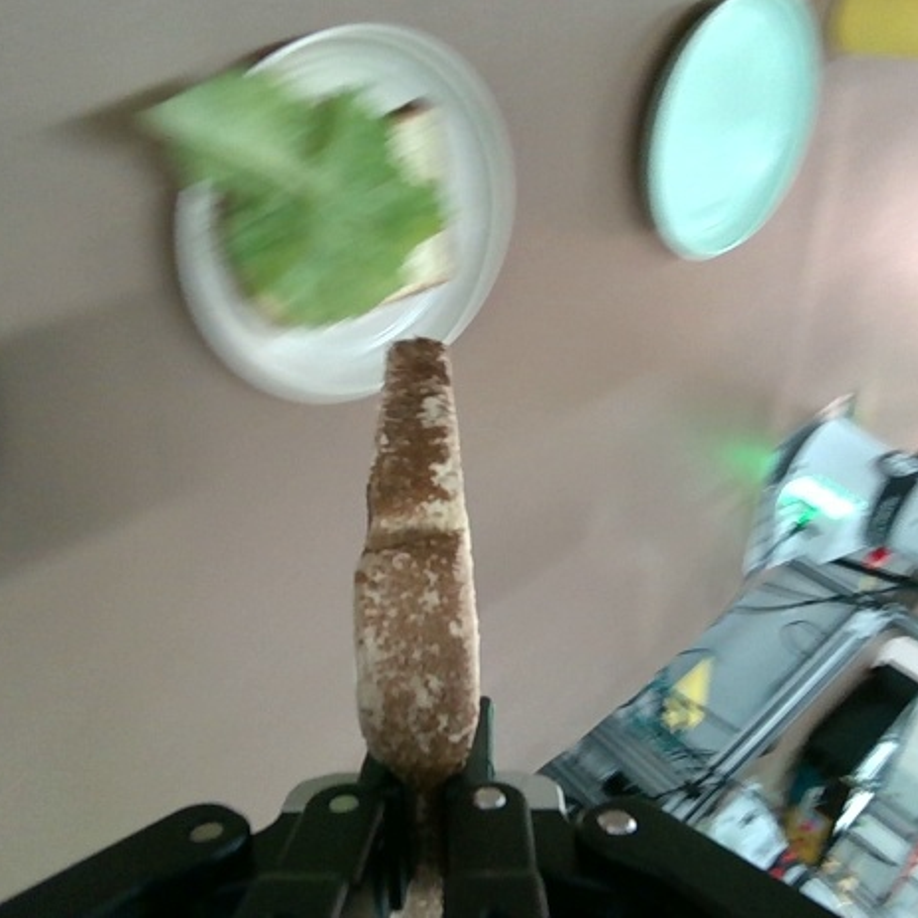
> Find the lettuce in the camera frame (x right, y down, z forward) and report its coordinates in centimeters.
(-8.3, -11.6, 39.1)
